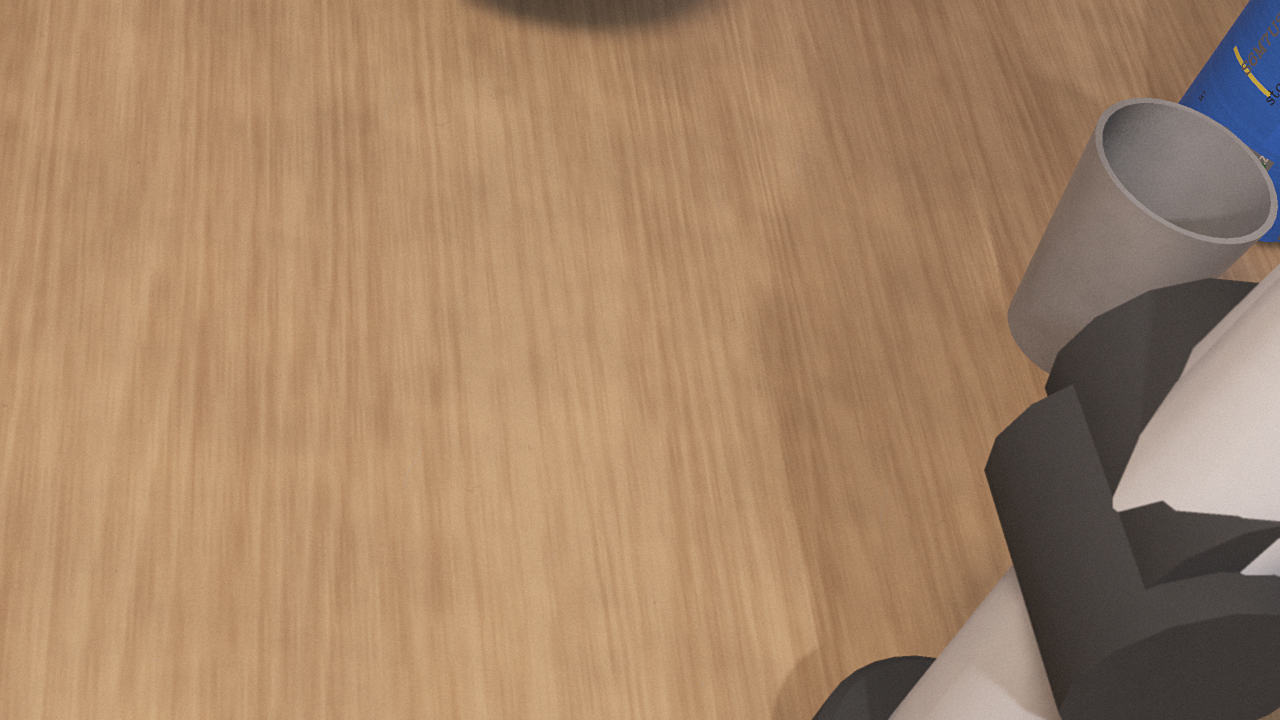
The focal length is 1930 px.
Which has more distance from the camera: the spot at pixel (1260, 213) or the spot at pixel (111, 634)?

the spot at pixel (1260, 213)

Of the cup @ (1126, 238) and the spot at pixel (1218, 674), which lies nearer to the camera?

the spot at pixel (1218, 674)

Guess how far the spot at pixel (1274, 717) is from the lens. Use m.

0.735 m

Estimate the camera's range to the spot at pixel (223, 459). Use m.

0.666 m

What is the distance between the camera and the spot at pixel (330, 208), in m?

0.754 m

I'd like the distance from the camera to the spot at pixel (634, 574). Use m.

0.687 m

what's the real distance the spot at pixel (1218, 674) to the cup @ (1126, 238)
Use m.

0.275 m

